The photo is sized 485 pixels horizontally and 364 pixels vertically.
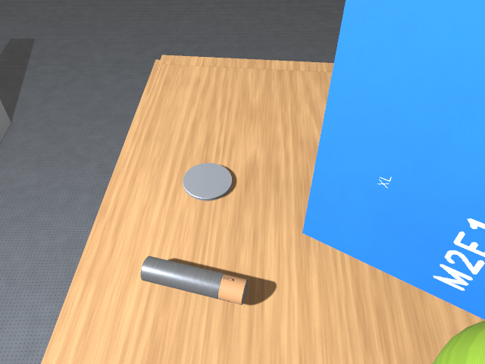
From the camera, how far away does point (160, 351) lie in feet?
0.550

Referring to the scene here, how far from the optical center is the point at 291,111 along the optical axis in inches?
10.72

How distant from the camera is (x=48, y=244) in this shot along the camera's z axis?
1.674m

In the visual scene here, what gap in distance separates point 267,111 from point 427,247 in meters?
0.135

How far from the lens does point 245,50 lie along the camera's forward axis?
2.678 metres

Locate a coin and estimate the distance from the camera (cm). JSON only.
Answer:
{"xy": [207, 181], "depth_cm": 22.7}

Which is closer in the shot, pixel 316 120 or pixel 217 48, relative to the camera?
pixel 316 120

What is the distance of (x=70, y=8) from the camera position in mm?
3026

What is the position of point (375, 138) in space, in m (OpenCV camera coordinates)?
(0.046, -0.015, 0.151)

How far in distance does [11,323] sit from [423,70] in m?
1.637

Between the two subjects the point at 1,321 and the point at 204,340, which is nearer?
the point at 204,340

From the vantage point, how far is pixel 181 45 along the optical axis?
8.893ft

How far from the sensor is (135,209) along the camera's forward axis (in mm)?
216

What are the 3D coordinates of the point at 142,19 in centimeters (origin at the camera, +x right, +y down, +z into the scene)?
(-67.0, -108.5, 293.5)

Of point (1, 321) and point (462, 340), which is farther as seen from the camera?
point (1, 321)

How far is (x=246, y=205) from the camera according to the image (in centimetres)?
21.9

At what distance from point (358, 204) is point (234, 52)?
2607 mm

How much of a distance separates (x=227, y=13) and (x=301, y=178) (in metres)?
3.014
